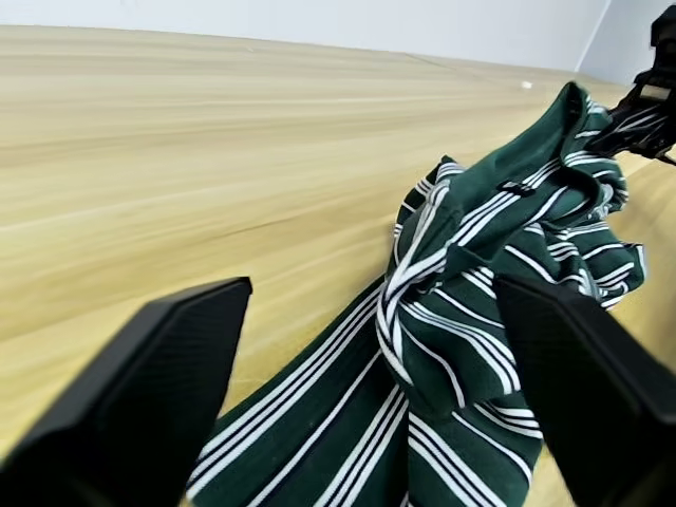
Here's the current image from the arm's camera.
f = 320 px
Q: What depth would a depth sensor at the camera report for the spot at pixel (6, 206)?
A: Around 0.188 meters.
Q: So how far away from us is the spot at pixel (464, 396) in this picture?
A: Around 0.125 meters.
Q: what is distance between the spot at pixel (495, 382) and the spot at pixel (464, 396)
A: Around 0.013 meters.
Q: Quick one: the spot at pixel (232, 361) nearer the lens than the spot at pixel (228, 410)?
A: Yes.
Q: For this image, is the spot at pixel (566, 273) less than 0.07 meters away from the camera?
A: No.
Q: The spot at pixel (512, 290) or the spot at pixel (495, 382), which one's closer?
A: The spot at pixel (512, 290).
Q: So how far is the spot at pixel (232, 361) from the spot at pixel (228, 410)?
A: Around 0.049 meters.
